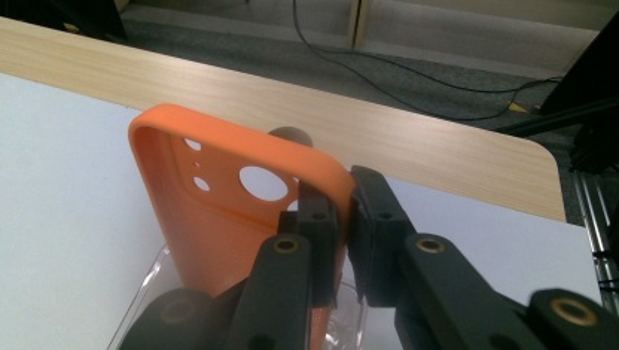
(1) What is the depth value of pixel 76,175? I need it in cm. Just the number.
Solution: 25.8
(2) what depth is pixel 40,103 at
I need it in cm. Just the number.
Solution: 29.9
(3) Quick one: depth of pixel 203,201? I need it in cm. Just the number.
Solution: 10.7
(4) How far does the camera sit from pixel 500,157? I need it in cm. Just the number.
Solution: 30.8
(5) Find the depth of pixel 191,75. I need it in cm. Just the number.
Solution: 36.1
(6) Compute the depth of pixel 357,67 in camera coordinates. I need it in cm. Just the number.
Solution: 141.0
